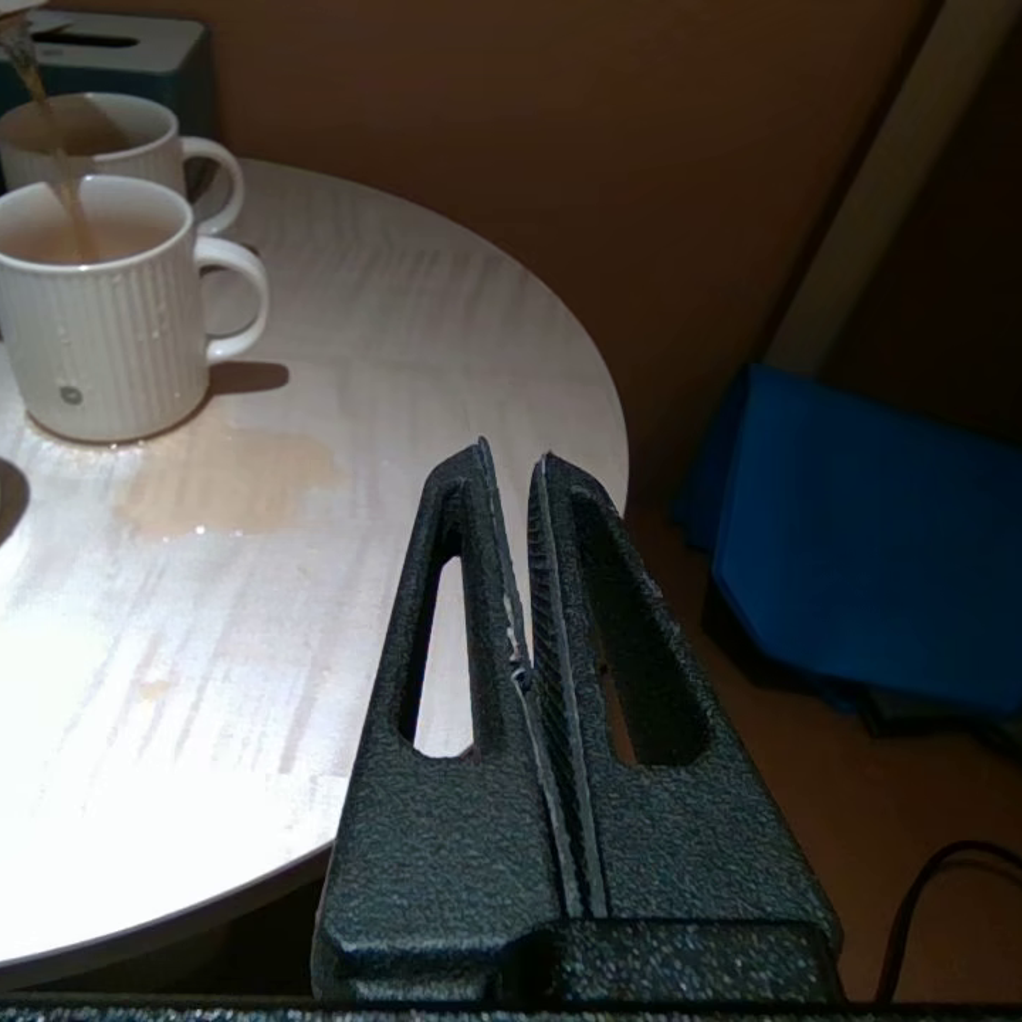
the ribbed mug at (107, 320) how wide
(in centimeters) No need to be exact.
About 12 centimeters.
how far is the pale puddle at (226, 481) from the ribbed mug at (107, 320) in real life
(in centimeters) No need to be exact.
About 9 centimeters.
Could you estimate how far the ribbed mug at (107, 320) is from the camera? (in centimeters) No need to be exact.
About 39 centimeters.
